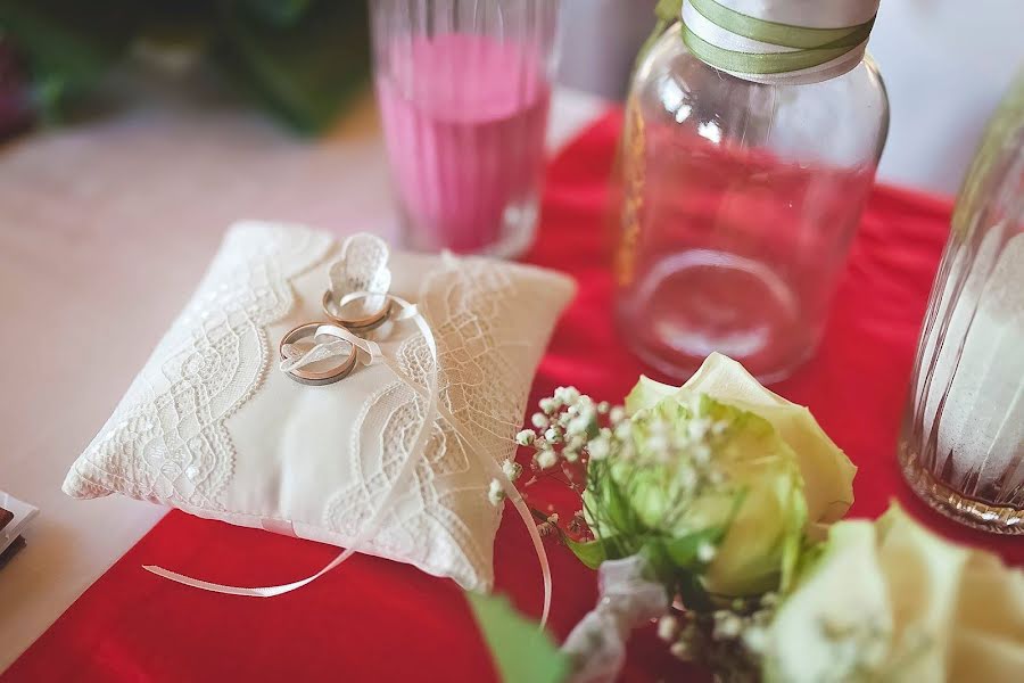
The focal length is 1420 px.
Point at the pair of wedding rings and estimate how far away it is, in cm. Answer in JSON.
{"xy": [314, 331], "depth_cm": 40.0}
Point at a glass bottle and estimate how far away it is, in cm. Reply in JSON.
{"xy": [738, 206], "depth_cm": 47.1}
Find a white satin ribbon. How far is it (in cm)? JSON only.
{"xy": [406, 466], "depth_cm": 37.1}
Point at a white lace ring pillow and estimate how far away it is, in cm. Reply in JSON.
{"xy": [340, 427], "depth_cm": 37.5}
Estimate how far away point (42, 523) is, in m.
0.401
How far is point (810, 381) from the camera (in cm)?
45.2
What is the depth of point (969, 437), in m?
0.388
